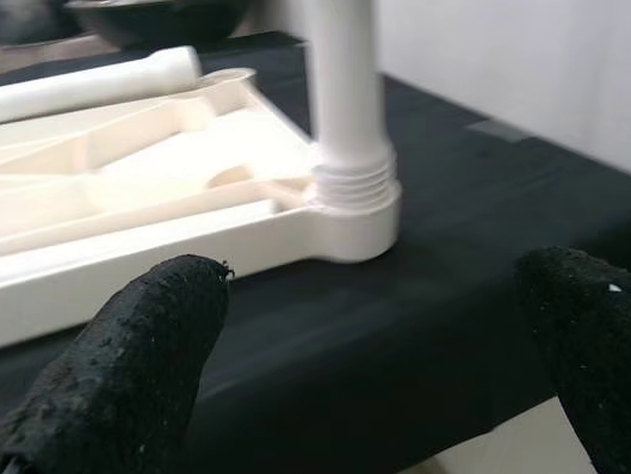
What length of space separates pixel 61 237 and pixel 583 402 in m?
0.28

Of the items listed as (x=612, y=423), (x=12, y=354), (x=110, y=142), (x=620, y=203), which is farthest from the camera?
(x=110, y=142)

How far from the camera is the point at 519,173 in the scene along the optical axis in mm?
377

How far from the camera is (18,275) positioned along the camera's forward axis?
247 mm

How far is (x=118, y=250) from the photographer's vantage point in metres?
0.26

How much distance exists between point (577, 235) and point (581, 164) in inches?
4.21

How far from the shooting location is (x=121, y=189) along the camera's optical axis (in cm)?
33.3

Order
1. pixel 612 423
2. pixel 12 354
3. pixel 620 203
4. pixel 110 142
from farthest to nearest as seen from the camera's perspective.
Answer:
pixel 110 142 → pixel 620 203 → pixel 12 354 → pixel 612 423

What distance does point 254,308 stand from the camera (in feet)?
0.85

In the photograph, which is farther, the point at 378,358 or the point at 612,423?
the point at 378,358

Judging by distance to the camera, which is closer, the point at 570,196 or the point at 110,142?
the point at 570,196

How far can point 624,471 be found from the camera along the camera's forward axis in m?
0.07

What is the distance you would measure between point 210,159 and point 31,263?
0.19 metres

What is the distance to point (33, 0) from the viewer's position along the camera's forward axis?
1038 mm

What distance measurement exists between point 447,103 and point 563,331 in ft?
1.61

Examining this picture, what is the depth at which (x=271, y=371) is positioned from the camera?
228 mm

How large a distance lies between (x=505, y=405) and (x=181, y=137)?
0.37 metres

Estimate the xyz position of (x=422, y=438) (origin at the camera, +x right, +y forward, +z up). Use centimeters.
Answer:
(6.1, 27.2, -11.4)

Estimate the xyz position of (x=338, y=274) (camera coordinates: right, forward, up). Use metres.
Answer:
(0.014, 0.284, -0.022)

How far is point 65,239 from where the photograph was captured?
0.28 metres

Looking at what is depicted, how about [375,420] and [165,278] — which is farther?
[375,420]

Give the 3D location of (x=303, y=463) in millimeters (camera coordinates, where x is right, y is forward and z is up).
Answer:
(-6, 245, -114)

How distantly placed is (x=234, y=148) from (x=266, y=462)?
0.27 meters
